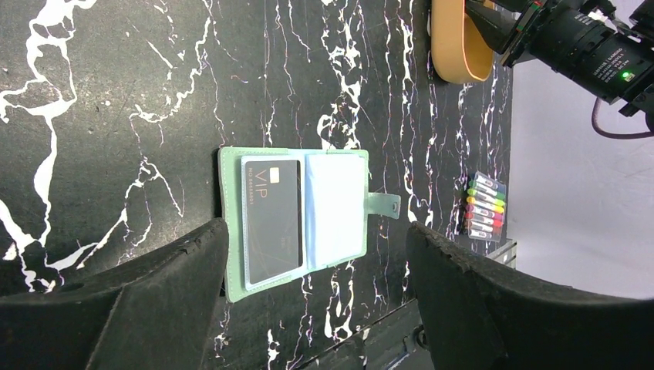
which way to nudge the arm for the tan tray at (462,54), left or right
Right
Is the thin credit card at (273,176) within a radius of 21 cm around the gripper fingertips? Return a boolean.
True
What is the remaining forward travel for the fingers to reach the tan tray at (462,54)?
27.7 cm
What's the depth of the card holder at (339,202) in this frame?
29.7 cm
